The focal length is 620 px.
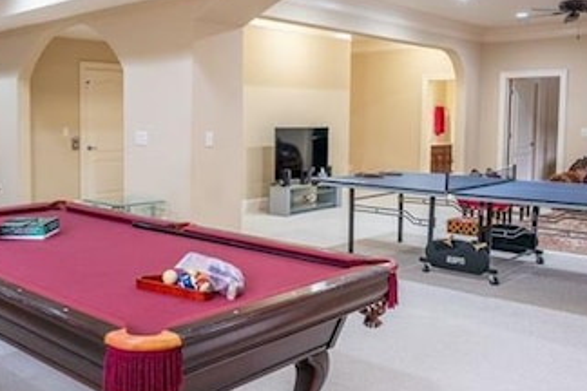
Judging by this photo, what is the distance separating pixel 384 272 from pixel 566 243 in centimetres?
522

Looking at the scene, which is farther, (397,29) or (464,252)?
(397,29)

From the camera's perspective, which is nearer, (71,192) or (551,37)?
(71,192)

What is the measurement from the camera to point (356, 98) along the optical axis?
12.1 meters

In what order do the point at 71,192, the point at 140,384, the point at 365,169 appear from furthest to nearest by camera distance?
the point at 365,169 → the point at 71,192 → the point at 140,384

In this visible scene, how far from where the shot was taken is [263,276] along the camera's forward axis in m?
2.40

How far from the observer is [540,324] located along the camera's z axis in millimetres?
4392

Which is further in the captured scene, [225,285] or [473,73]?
[473,73]

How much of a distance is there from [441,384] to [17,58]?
5.90 metres

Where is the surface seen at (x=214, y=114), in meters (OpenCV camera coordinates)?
(-0.71, -0.72, 5.43)

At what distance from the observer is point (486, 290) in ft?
16.9

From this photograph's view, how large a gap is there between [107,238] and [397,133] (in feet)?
30.0

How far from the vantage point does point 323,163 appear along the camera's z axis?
975 centimetres

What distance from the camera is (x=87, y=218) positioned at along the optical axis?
3.60 m

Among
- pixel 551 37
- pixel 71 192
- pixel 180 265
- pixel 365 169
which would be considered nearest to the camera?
pixel 180 265

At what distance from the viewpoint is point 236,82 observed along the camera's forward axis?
5634 mm

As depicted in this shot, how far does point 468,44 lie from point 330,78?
2222 millimetres

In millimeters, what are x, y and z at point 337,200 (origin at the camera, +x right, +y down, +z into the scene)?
(652, 58, 10007)

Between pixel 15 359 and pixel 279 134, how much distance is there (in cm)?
616

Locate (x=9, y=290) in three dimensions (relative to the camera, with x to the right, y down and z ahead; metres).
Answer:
(-0.94, 0.32, 1.95)

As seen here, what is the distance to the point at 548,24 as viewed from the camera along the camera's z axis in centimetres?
981

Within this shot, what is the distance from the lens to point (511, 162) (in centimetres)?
1083

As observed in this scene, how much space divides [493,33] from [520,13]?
154 centimetres
